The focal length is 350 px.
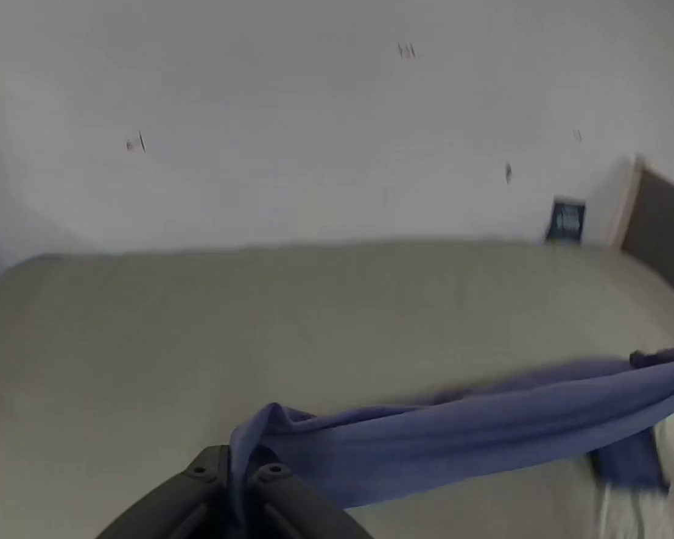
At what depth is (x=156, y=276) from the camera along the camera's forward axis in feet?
2.08

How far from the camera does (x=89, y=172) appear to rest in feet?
2.21

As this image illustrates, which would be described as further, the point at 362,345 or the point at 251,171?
the point at 251,171

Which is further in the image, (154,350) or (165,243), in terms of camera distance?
(165,243)

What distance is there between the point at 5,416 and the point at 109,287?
0.34 m

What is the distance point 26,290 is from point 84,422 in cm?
45.8

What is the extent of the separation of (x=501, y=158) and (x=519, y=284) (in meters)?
0.37

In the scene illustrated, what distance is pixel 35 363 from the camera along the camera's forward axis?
0.38 meters

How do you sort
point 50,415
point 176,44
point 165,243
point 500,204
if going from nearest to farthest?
point 50,415, point 176,44, point 165,243, point 500,204

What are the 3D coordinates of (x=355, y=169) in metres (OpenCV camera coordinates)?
(0.051, -0.238, 0.819)

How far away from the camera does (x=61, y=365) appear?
38.8 centimetres

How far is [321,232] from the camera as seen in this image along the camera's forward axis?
0.88 meters

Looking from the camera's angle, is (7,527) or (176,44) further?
(176,44)

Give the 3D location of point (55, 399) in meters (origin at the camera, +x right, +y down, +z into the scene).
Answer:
(-0.373, 0.174, 0.332)

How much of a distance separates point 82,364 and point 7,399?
135 mm

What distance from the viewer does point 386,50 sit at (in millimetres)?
697

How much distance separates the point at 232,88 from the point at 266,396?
24.99 inches

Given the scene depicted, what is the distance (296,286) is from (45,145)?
71.8 centimetres

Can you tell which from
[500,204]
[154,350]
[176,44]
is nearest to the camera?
[154,350]

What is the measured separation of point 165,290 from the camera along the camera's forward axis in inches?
23.13

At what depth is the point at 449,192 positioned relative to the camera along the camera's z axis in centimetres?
89.3

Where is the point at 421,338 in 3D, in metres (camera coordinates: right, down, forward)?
(0.135, 0.104, 0.534)

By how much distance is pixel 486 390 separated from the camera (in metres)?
0.45
